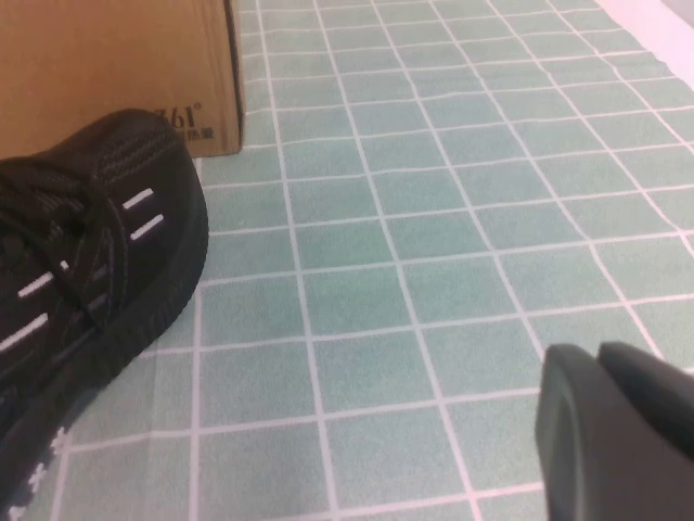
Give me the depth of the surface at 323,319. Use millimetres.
approximately 290 millimetres
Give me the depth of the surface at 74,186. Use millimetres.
approximately 257 millimetres
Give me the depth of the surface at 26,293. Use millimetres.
approximately 227 millimetres
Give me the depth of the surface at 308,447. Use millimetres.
approximately 246 millimetres
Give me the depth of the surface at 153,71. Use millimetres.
approximately 346 millimetres
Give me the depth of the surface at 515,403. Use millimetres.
approximately 260 millimetres
